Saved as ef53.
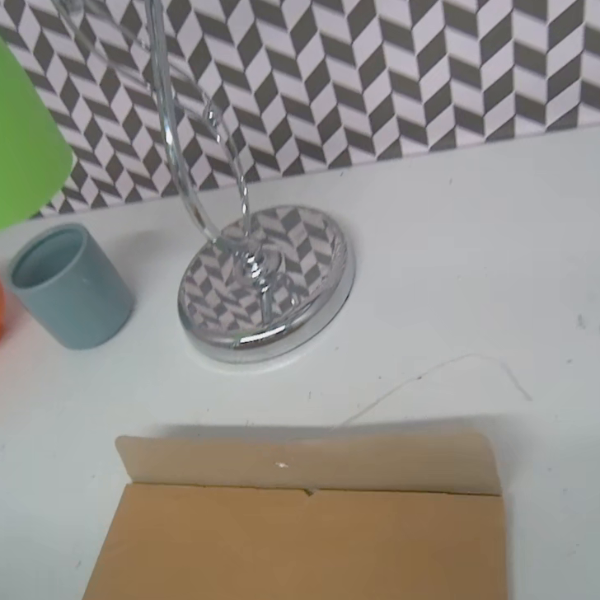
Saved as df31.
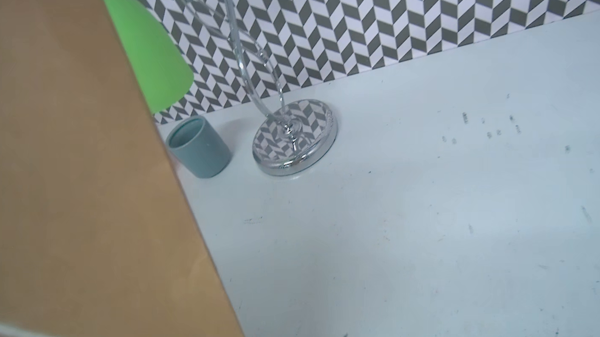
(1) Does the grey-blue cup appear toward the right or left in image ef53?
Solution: Left.
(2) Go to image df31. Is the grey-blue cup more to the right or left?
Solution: Left.
